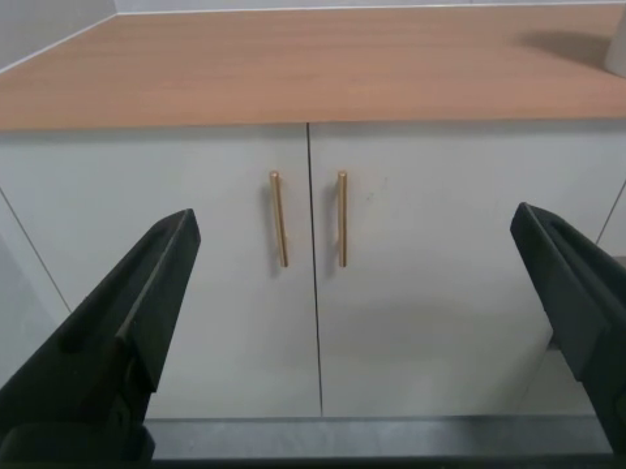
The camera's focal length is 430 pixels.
> What depth would a depth sensor at the camera report for the cabinet doors at (x=307, y=261) in cm? No need to be exact. Reply in plain English.
The distance between the lens and the cabinet doors at (x=307, y=261) is 58 centimetres.
> Which one is closer up, the surface at (x=318, y=421) or the surface at (x=457, y=129)? Reply in plain English.
In the comparison between the surface at (x=318, y=421) and the surface at (x=457, y=129), the closer to the camera is the surface at (x=457, y=129).
> Is the distance from the camera to the surface at (x=496, y=360) smaller than the distance from the camera to the surface at (x=407, y=258)? Answer yes or no.
No.
> If you measured straight from the cabinet doors at (x=307, y=261) to the surface at (x=407, y=258) with a ruler, what would you get in cm? No need to be exact. Reply in plain English.
Going straight from the cabinet doors at (x=307, y=261) to the surface at (x=407, y=258) covers 14 centimetres.
> Is the surface at (x=179, y=44) nearer than 30 centimetres to the camera or not? Answer yes or no.
No.
> Please report the distance between the lens and the surface at (x=432, y=121). In cm, please. No need to be exact. Reply in plain English.
The surface at (x=432, y=121) lies at roughly 45 centimetres from the camera.
> how far apart the surface at (x=432, y=121) and the surface at (x=48, y=43)
In cm, please. No need to be exact. Reply in plain English.
The real-world distance between the surface at (x=432, y=121) and the surface at (x=48, y=43) is approximately 59 centimetres.
> How far do you reckon the surface at (x=457, y=129) is from the surface at (x=179, y=44) in cm? No need to be exact. Reply in plain English.
The estimated distance from the surface at (x=179, y=44) to the surface at (x=457, y=129) is 46 centimetres.
